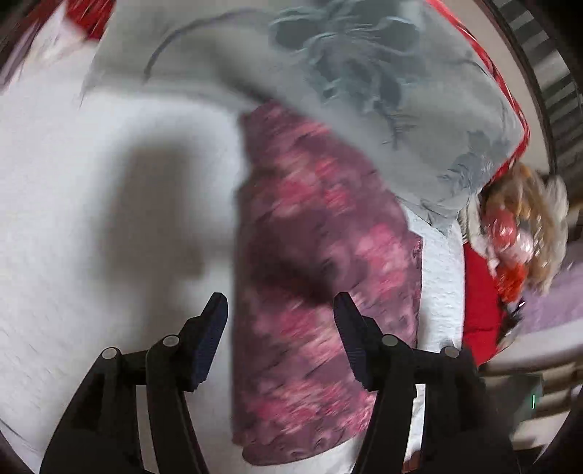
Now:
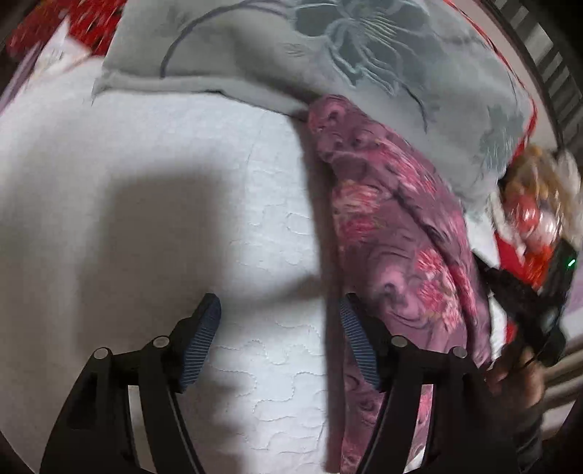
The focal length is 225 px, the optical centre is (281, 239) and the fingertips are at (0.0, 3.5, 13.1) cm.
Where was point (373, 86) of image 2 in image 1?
[345, 103]
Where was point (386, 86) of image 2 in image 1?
[360, 104]
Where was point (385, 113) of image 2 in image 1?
[352, 128]
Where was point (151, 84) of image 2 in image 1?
[137, 84]
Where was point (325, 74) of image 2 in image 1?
[298, 89]
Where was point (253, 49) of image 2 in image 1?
[231, 60]
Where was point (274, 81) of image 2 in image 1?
[249, 90]
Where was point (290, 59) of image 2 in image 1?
[265, 72]
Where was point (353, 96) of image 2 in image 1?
[322, 111]
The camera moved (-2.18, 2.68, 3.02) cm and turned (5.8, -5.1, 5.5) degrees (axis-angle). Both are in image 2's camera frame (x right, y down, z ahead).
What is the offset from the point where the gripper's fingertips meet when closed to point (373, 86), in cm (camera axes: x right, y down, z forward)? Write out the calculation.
Match in image 1: (345, 103)
Lens distortion: too large to triangulate
Estimated depth ≈ 17.9 cm
Right of the camera ≈ 9.5 cm
Down from the camera ≈ -15.8 cm
Offset = (right, down, depth) - fingertips = (9.5, -15.8, 17.9) - (0.0, 3.5, 13.1) = (9.5, -19.3, 4.8) cm
If I closed now, would that point be between the fingertips? no
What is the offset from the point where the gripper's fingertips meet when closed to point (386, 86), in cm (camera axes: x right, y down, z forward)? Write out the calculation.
Match in image 1: (360, 104)
Lens distortion: too large to triangulate
Estimated depth ≈ 17.7 cm
Right of the camera ≈ 11.0 cm
Down from the camera ≈ -16.1 cm
Offset = (right, down, depth) - fingertips = (11.0, -16.1, 17.7) - (0.0, 3.5, 13.1) = (11.0, -19.6, 4.6) cm
If I closed now, would that point be between the fingertips? no
